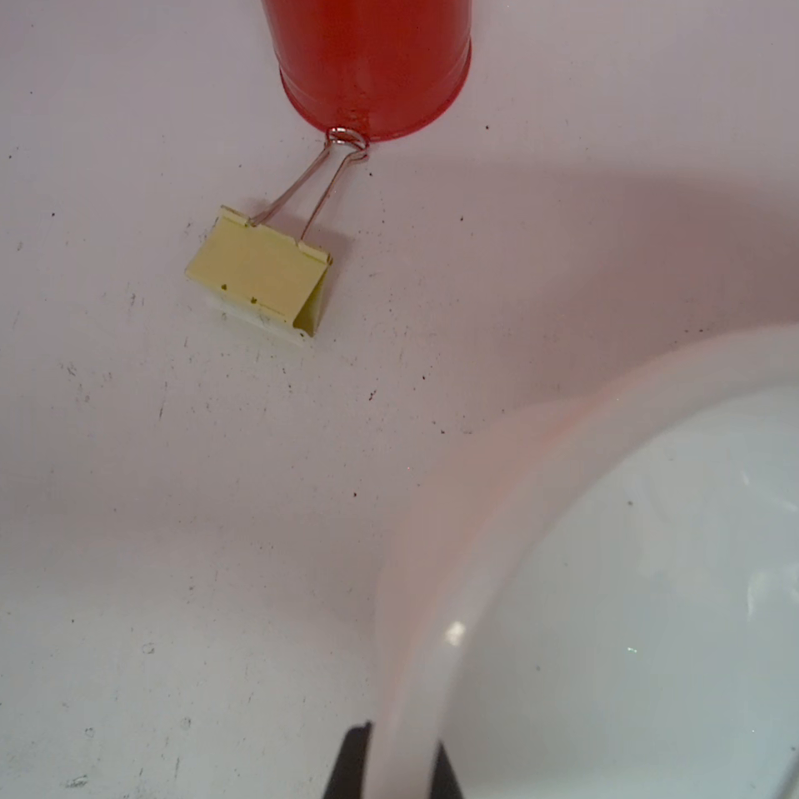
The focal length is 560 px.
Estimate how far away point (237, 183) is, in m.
0.257
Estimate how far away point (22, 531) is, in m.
0.224
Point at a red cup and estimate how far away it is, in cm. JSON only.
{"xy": [369, 18], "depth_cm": 21.0}
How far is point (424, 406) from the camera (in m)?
0.224
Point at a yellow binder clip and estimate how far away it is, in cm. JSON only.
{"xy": [263, 268], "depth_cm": 21.8}
